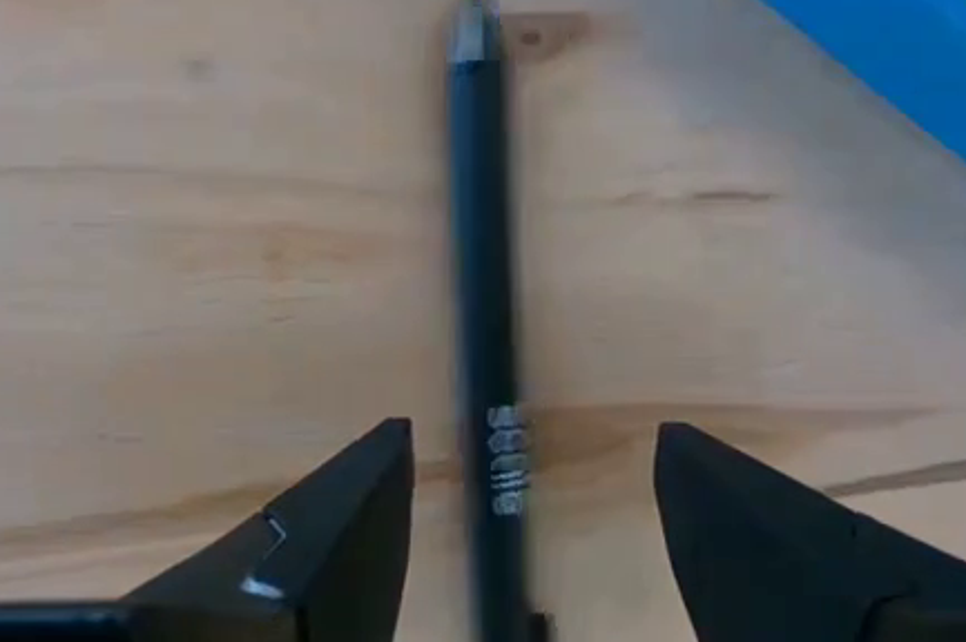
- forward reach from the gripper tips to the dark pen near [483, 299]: 2cm
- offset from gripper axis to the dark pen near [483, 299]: left 1cm; up 2cm
